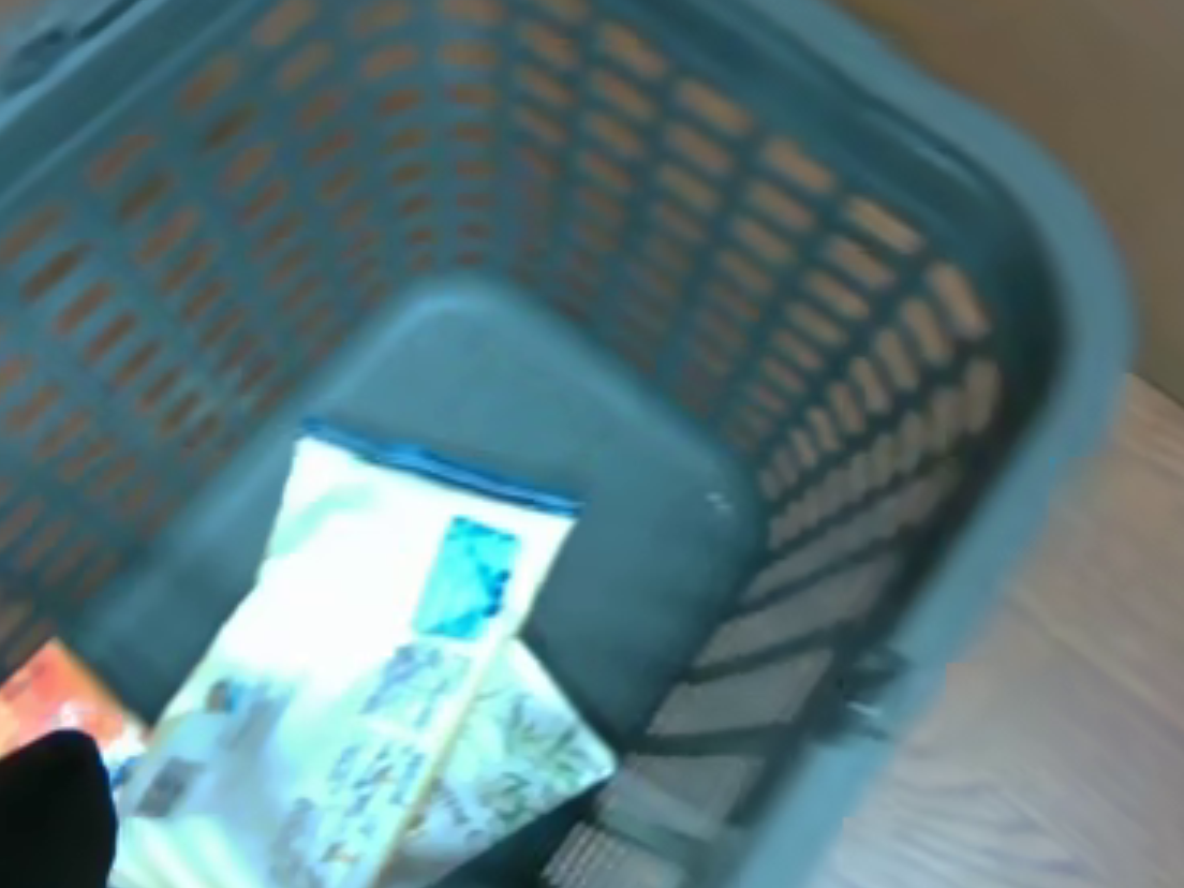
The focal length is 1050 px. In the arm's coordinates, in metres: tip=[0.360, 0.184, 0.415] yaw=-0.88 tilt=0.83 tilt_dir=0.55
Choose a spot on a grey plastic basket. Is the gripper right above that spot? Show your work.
Grey plastic basket: pixel (1024, 210)
Where the gripper would land: (498, 812)
Error right in the image ≈ 0.134 m
Error up in the image ≈ 0.162 m
Image right, in the arm's axes = (cos(yaw), sin(yaw)) = (cos(-0.88), sin(-0.88)) = (0.637, -0.771)
Image up, in the arm's axes = (-sin(yaw), cos(yaw)) = (0.771, 0.637)
Move = error right * image right + error up * image up = 0.134 * (0.637, -0.771) + 0.162 * (0.771, 0.637) = (0.210, 0.000) m
Target = tip + move = (0.360, 0.184) + (0.210, 0.000) = (0.570, 0.184) m
Length of the move = sqrt(0.210^2 + 0.000^2) = 0.210 m
Lined up (within 0.02 m)? 0.210 >= 0.02, so no
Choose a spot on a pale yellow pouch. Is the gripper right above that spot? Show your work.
Pale yellow pouch: pixel (365, 690)
Where the gripper would land: (498, 812)
Error right in the image ≈ -0.058 m
Error up in the image ≈ 0.046 m
Image right, in the arm's axes = (cos(yaw), sin(yaw)) = (cos(-0.88), sin(-0.88)) = (0.637, -0.771)
Image up, in the arm's axes = (-sin(yaw), cos(yaw)) = (0.771, 0.637)
Move = error right * image right + error up * image up = -0.058 * (0.637, -0.771) + 0.046 * (0.771, 0.637) = (-0.001, 0.074) m
Target = tip + move = (0.360, 0.184) + (-0.001, 0.074) = (0.359, 0.258) m
Length of the move = sqrt((-0.001)^2 + 0.074^2) = 0.074 m
Lined up (within 0.02 m)? 0.074 >= 0.02, so no
